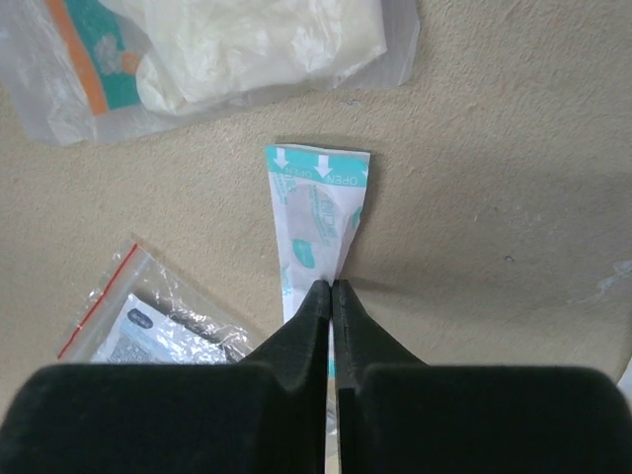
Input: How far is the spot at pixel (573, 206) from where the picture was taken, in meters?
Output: 0.126 m.
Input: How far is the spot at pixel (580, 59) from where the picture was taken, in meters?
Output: 0.107 m.
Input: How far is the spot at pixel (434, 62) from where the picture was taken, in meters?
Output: 0.114 m.
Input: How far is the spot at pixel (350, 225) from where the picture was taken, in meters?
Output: 0.137 m.
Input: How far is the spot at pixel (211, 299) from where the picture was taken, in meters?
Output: 0.170 m.
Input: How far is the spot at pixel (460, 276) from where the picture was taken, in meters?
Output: 0.144 m.
